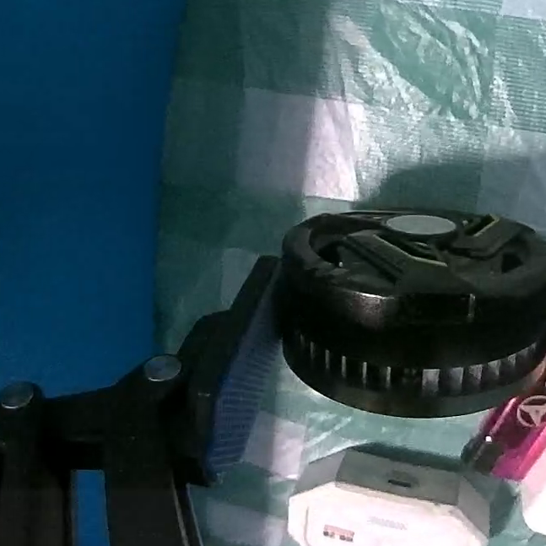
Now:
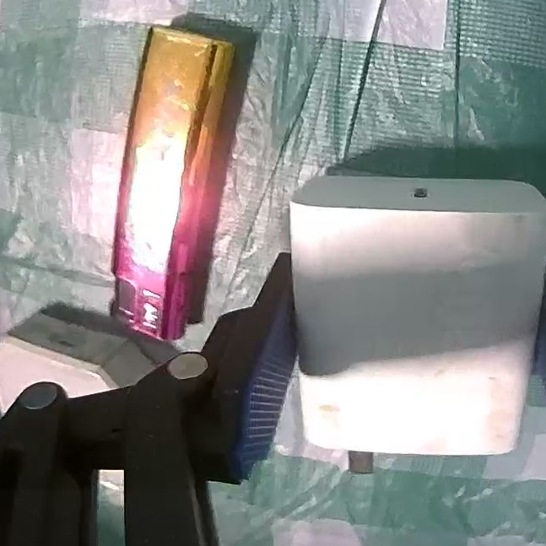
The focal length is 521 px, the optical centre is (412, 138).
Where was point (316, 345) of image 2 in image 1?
out of view
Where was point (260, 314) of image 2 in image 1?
on the gripper
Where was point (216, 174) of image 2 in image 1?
out of view
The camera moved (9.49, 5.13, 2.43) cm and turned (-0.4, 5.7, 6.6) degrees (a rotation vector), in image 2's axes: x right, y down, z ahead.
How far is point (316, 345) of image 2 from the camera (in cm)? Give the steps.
Match in image 1: out of view, so can't triangulate
Estimated depth ≈ 9.7 cm
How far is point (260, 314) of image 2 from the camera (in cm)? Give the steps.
Match in image 1: it moves with the camera, so can't triangulate
Estimated depth ≈ 8.9 cm
